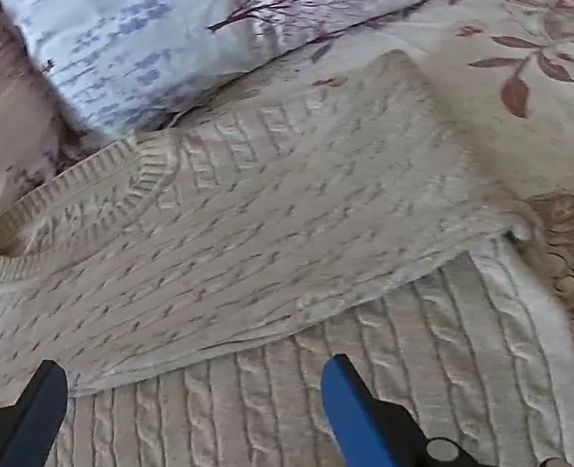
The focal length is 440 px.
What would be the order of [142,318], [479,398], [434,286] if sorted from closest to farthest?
[479,398], [434,286], [142,318]

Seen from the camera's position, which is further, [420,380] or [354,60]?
[354,60]

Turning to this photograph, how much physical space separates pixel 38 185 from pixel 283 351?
0.261m

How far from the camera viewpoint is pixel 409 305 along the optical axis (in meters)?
0.179

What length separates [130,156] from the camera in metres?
0.316

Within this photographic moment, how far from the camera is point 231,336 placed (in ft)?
0.656

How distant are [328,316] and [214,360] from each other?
5.7cm

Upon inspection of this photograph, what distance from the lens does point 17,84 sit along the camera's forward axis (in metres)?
0.302

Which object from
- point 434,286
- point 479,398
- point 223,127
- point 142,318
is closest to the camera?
point 479,398

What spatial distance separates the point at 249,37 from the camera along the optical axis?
309mm

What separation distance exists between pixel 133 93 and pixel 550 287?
11.85 inches

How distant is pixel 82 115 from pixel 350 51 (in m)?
0.221

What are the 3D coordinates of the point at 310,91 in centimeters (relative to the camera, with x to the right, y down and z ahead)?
(1.9, -9.6, 28.8)

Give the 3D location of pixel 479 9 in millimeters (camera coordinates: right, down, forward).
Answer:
(160, -172, 290)

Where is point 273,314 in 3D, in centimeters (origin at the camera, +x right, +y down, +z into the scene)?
(-0.6, 3.7, 19.9)

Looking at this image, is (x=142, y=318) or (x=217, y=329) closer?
(x=217, y=329)

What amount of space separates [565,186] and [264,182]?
168 millimetres

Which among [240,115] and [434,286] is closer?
[434,286]

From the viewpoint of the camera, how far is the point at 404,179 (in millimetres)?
207

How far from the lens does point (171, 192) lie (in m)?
0.285

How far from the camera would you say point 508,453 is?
0.125m

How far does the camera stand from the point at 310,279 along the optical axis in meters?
0.203

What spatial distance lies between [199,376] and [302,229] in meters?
0.088
